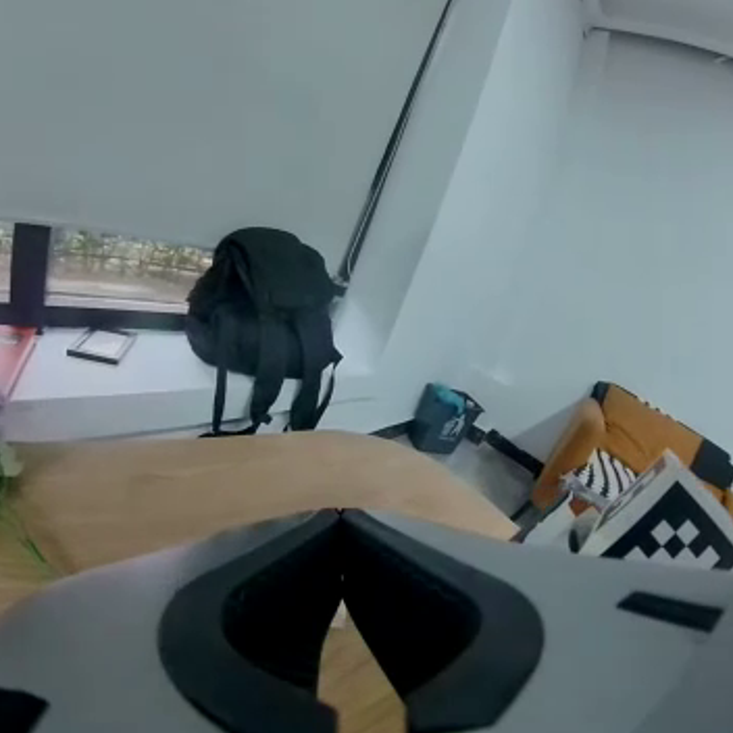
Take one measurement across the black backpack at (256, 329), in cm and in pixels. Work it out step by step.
True span ≈ 35.1 cm
Edge pixels: (188, 336), (329, 323)
Span in pixels = √((329 − 188)² + (336 − 323)²) = 142 px
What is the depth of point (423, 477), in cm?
46.0
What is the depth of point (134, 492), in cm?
26.4
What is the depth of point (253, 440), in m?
0.409
